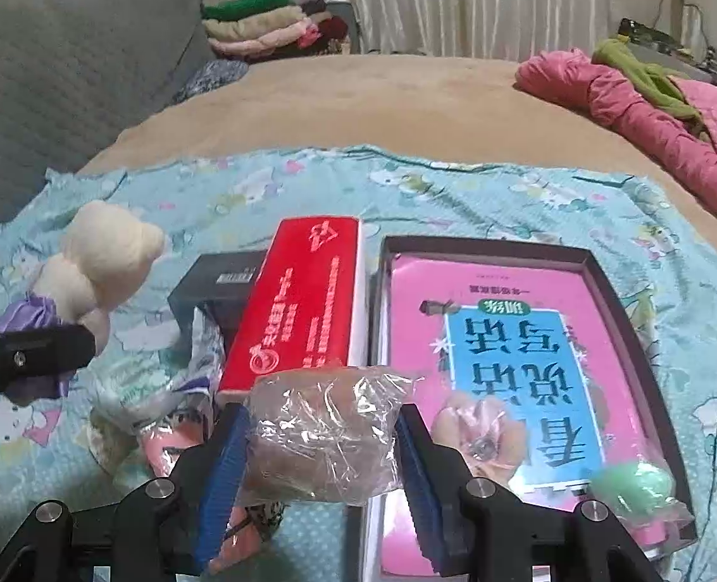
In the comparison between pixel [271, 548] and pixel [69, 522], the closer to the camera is pixel [69, 522].
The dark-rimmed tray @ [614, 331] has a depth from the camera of 0.304 metres.
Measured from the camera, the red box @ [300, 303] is 0.239 metres away.
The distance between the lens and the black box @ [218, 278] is 0.302 metres.
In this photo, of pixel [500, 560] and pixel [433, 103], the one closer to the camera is pixel [500, 560].
